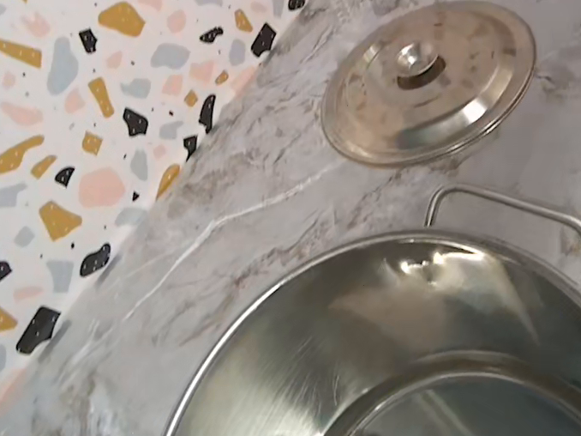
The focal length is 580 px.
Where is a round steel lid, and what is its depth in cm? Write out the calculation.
Location: (428, 86)
Edges: (324, 129), (531, 36)
Size in the image = √((531 − 324)² + (129 − 36)²) = 227 px
Physical size ≈ 25.6 cm
Distance from the camera = focal length × physical size ÷ size in the image = 580 × 25.6 ÷ 227 = 65.4 cm
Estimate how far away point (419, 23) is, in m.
0.74
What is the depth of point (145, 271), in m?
0.68
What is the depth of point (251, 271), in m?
0.61
